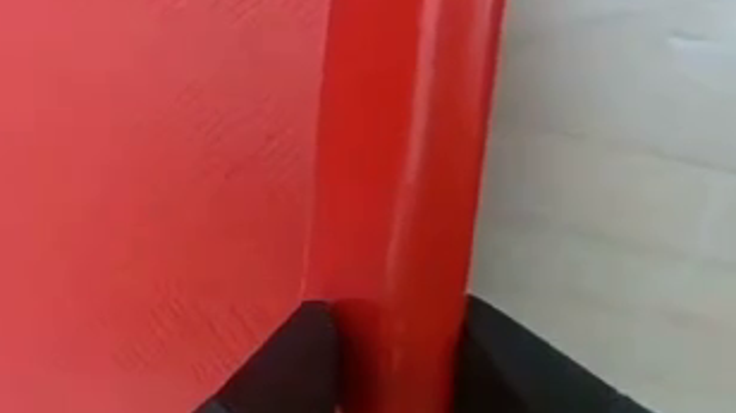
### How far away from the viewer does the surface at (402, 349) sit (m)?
Around 0.097 metres.

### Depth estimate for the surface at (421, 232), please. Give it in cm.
Somewhere near 9.6 centimetres.

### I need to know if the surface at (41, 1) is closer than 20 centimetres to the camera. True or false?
True.

